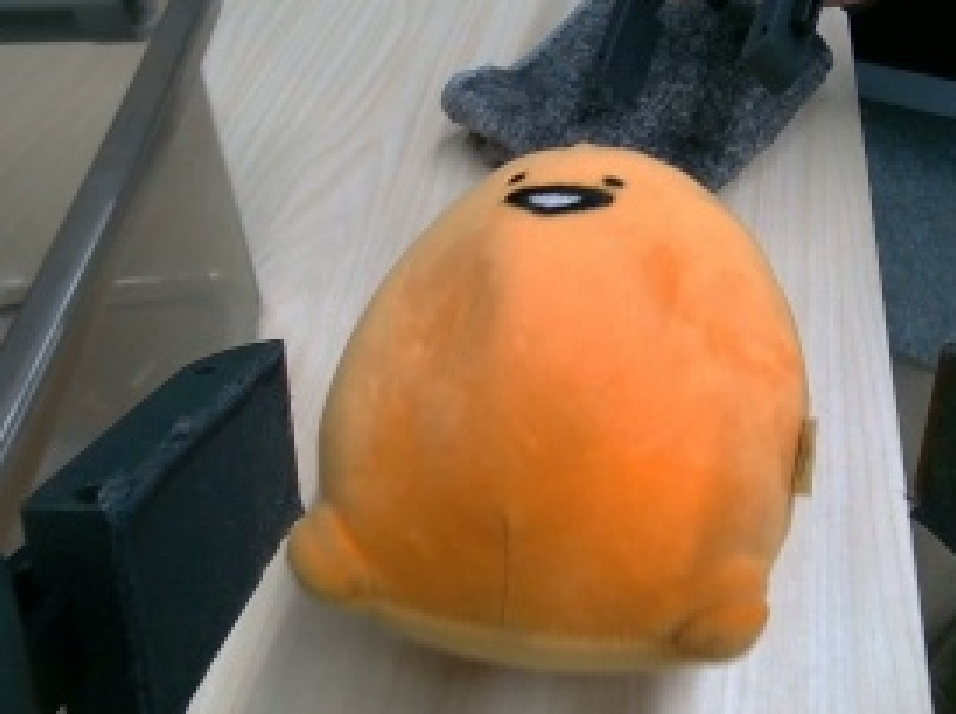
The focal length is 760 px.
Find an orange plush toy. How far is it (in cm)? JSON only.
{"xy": [569, 442], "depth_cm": 15.7}
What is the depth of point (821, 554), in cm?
24.1
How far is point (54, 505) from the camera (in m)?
0.061
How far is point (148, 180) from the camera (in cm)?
16.6
